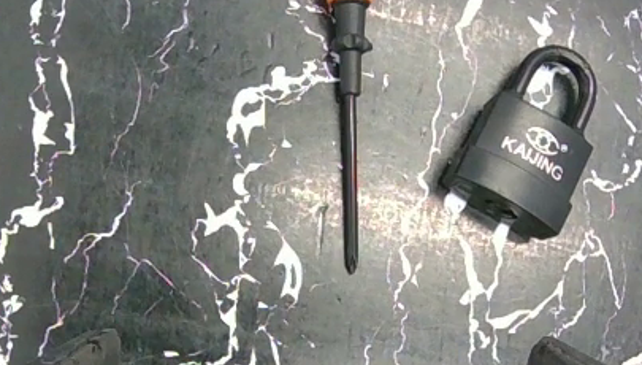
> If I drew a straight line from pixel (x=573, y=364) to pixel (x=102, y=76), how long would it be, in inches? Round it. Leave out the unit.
10
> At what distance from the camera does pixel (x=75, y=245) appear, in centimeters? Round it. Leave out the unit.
30
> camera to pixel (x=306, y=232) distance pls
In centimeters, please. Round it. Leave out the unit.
32
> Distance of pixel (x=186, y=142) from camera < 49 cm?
Yes.
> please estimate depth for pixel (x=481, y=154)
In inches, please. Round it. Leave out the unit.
12
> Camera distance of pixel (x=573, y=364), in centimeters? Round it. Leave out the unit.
12
